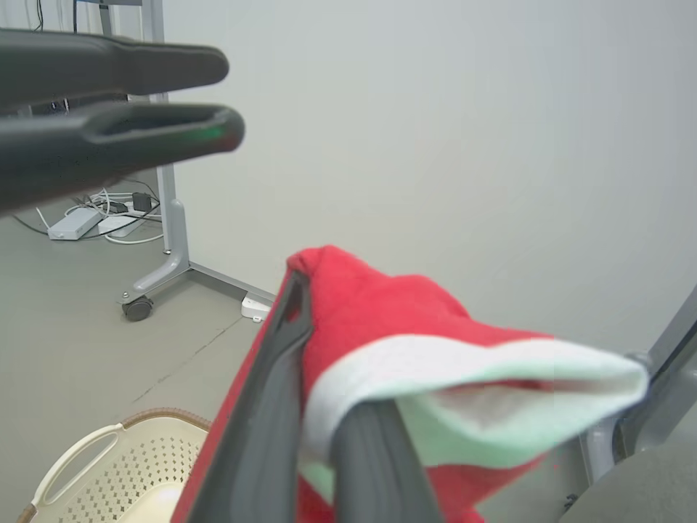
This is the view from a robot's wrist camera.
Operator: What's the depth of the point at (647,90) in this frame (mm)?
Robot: Roughly 443 mm from the viewpoint.
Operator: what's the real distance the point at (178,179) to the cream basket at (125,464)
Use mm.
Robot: I get 594 mm.
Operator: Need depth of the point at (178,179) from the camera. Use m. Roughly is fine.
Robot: 0.80 m or so.
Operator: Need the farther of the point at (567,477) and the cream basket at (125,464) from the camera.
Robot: The point at (567,477), I'd say.
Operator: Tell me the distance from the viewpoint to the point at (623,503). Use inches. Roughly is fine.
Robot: Approximately 13 in.
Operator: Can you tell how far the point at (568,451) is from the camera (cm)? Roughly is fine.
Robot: Depth: 68 cm.
